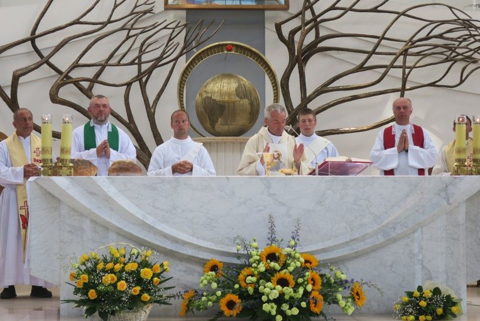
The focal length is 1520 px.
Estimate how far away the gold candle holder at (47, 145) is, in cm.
964.1
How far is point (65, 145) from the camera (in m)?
9.656
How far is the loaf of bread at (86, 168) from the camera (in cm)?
1010.9
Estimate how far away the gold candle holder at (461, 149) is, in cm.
1007.8
